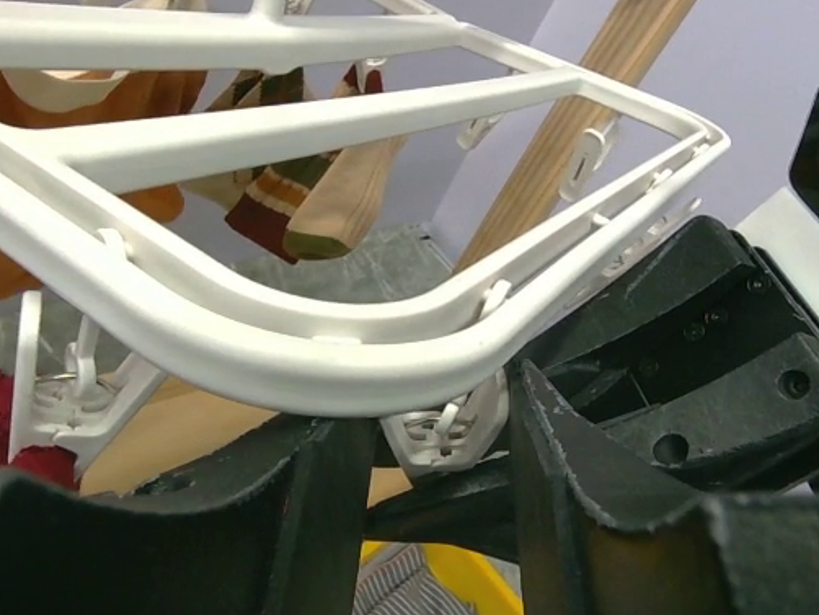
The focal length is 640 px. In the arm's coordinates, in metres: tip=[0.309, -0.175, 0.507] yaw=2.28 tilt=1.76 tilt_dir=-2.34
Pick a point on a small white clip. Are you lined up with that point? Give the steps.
Small white clip: pixel (447, 439)
Spot straight below the gripper: (443, 368)
Offset right in the image ≈ 0.011 m
Offset up in the image ≈ -0.003 m
Image right, in the arm's axes = (cos(yaw), sin(yaw)) = (cos(2.28), sin(2.28)) = (-0.651, 0.759)
Image up, in the arm's axes = (-sin(yaw), cos(yaw)) = (-0.759, -0.651)
Move = offset right × image right + offset up × image up = 0.011 × (-0.651, 0.759) + (-0.003) × (-0.759, -0.651) = (-0.005, 0.010) m
Goal = tip + move = (0.309, -0.175) + (-0.005, 0.010) = (0.304, -0.165) m
Distance to move = √((-0.005)² + 0.010²) = 0.011 m
Lined up (within 0.02 m)? 0.011 < 0.02, so yes
